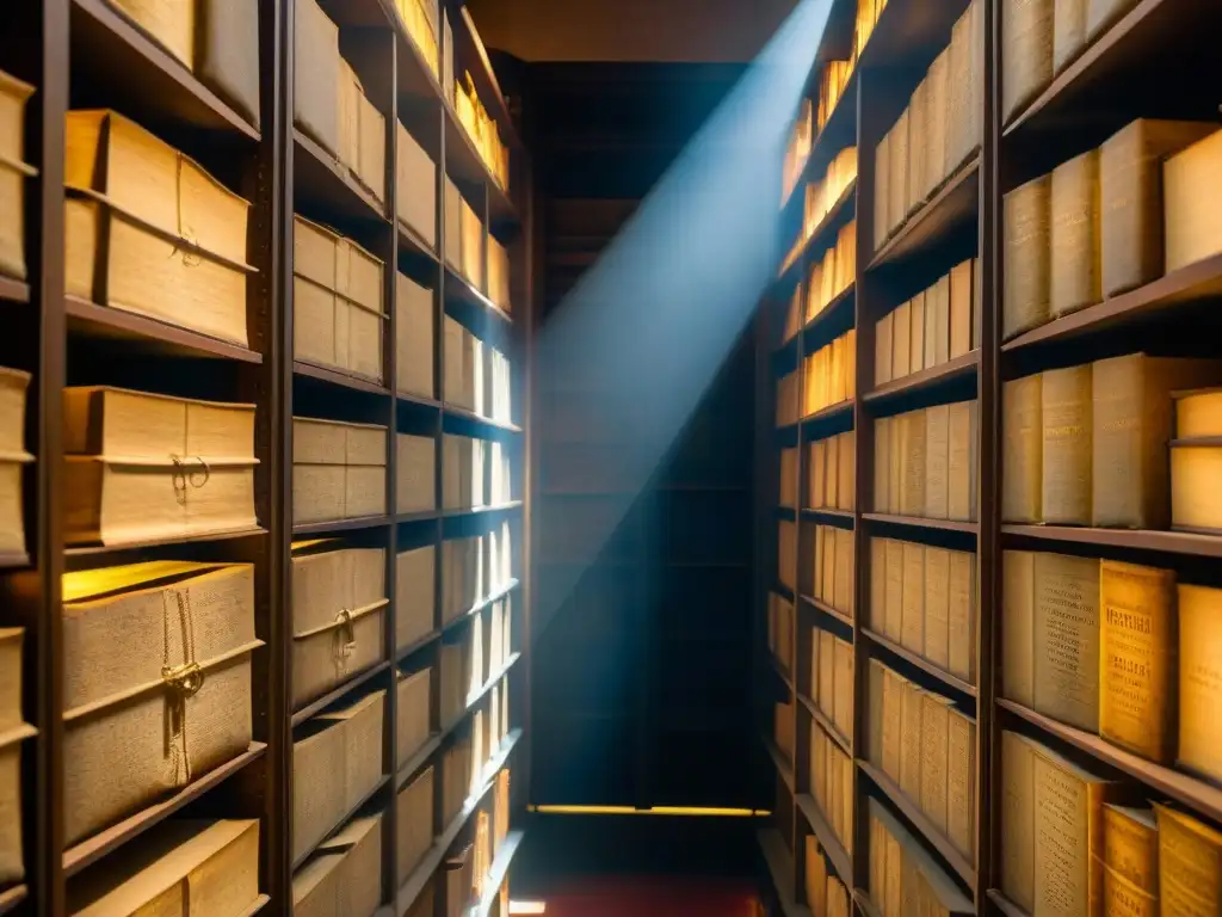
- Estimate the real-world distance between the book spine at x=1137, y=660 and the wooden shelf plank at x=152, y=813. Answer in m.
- roughly 1.57 meters
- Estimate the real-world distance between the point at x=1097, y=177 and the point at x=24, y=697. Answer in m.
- roughly 1.84 meters
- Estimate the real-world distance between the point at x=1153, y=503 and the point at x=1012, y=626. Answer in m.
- roughly 0.51 meters
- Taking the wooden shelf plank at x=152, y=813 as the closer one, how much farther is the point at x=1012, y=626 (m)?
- roughly 0.40 meters
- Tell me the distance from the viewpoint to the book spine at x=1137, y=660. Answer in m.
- roughly 1.97 meters
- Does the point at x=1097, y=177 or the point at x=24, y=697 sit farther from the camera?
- the point at x=1097, y=177
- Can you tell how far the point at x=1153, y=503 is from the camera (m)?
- roughly 1.96 meters
